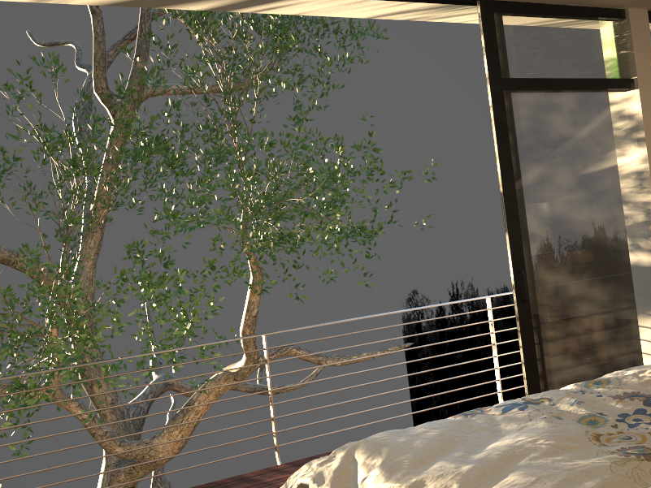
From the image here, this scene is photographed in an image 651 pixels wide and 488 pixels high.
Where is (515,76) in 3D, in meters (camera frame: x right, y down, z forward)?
(1.05, -0.92, 3.88)

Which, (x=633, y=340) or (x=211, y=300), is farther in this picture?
(x=211, y=300)

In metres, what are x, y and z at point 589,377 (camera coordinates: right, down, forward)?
(1.48, 0.75, 3.97)

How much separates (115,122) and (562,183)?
15.4 ft

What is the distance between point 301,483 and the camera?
236 centimetres

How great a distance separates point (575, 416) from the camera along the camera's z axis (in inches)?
92.7

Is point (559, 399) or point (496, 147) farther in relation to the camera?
point (496, 147)

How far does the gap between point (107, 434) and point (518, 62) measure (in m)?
8.16

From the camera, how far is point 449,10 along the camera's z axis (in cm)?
417

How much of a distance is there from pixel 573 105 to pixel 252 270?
231 inches

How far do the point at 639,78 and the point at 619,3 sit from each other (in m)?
0.47

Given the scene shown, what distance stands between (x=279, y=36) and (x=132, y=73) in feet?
13.9

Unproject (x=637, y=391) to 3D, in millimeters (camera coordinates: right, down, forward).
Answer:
(1145, 543, 2594)

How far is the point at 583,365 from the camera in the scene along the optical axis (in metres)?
3.95

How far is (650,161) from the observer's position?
13.8 ft

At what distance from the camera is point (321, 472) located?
7.63 feet

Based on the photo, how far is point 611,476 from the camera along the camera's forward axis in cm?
171

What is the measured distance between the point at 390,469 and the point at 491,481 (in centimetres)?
34

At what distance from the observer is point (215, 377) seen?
35.1ft

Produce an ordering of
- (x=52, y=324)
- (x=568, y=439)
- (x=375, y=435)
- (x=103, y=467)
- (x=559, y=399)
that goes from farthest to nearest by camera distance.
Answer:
(x=103, y=467), (x=52, y=324), (x=559, y=399), (x=375, y=435), (x=568, y=439)

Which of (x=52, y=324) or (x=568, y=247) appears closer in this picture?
(x=568, y=247)

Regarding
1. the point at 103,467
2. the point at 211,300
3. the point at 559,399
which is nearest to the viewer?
the point at 559,399

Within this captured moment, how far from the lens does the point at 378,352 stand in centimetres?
1187
